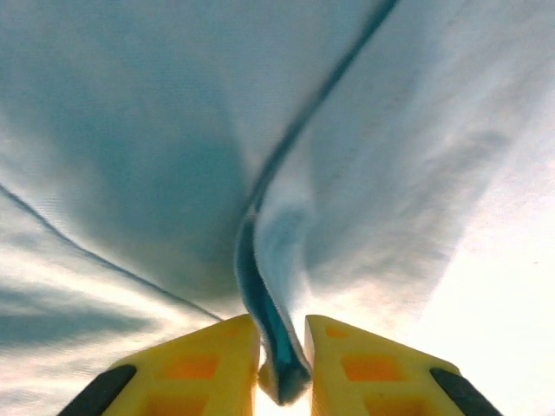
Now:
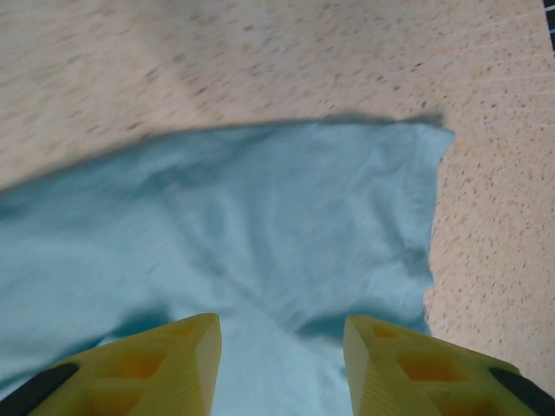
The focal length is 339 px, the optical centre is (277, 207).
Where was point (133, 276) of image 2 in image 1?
out of view
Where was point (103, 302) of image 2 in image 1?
out of view
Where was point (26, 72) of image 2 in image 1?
out of view
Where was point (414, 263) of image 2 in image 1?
out of view
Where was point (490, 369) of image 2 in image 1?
on the gripper
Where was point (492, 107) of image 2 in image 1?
out of view
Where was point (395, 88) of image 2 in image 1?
out of view
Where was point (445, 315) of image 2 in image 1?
out of view
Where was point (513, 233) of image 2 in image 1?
out of view
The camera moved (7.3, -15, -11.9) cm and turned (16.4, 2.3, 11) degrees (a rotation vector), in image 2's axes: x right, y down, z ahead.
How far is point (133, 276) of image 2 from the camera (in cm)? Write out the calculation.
Same point in image 1: out of view, so can't triangulate
Estimated depth: about 17.4 cm
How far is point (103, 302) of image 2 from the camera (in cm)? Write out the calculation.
Same point in image 1: out of view, so can't triangulate
Estimated depth: about 17.1 cm
